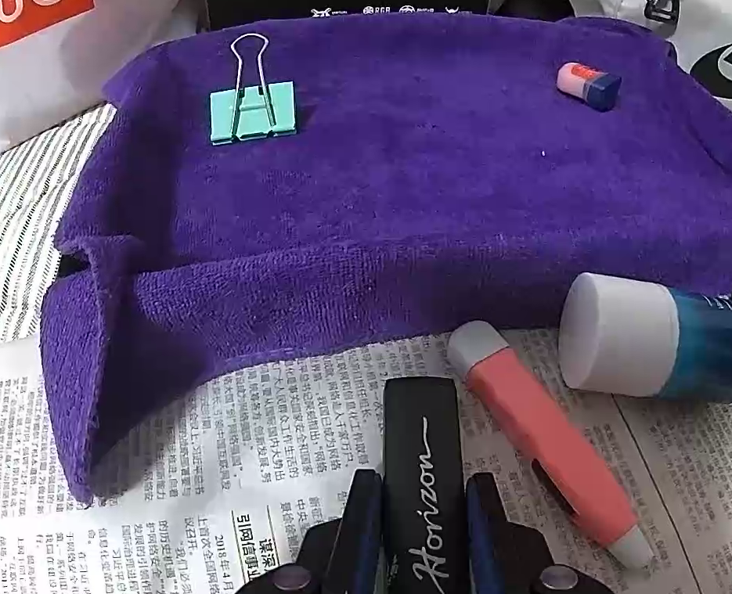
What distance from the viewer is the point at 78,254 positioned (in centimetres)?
12.0

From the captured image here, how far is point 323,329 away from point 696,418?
0.421 feet

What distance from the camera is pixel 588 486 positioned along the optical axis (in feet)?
0.36

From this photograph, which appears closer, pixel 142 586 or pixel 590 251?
pixel 142 586

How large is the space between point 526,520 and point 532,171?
0.15m

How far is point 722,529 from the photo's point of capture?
10.6 cm

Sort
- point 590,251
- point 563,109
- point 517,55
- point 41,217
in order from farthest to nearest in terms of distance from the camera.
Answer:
point 517,55 → point 563,109 → point 41,217 → point 590,251

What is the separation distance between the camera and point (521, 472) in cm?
12.4

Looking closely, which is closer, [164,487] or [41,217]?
[164,487]

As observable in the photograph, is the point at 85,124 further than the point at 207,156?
Yes

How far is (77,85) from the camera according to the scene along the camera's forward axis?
24.8 cm

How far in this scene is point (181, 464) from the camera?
0.13 m

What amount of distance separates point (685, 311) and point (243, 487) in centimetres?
13.7

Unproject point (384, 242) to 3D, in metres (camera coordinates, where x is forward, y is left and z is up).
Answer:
(0.130, -0.005, 0.015)

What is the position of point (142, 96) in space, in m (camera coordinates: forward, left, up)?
(0.208, 0.112, 0.102)

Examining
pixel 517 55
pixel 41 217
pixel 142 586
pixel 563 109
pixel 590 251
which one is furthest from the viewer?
pixel 517 55

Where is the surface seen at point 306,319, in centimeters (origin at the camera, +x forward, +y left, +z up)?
(13.6, 1.7, -0.6)

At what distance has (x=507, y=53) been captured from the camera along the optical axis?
272 mm

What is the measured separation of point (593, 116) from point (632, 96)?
0.183 feet

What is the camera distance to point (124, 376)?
120 mm

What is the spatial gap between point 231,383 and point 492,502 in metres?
0.09

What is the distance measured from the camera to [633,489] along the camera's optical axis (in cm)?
11.8

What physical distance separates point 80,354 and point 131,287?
0.88 inches
